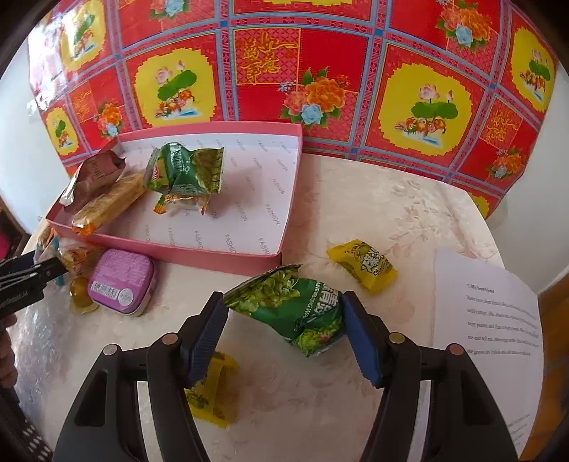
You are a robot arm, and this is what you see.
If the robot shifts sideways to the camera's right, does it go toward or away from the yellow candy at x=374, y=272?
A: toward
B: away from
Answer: A
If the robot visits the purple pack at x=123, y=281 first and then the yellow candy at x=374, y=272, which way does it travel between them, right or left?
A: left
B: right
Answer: B
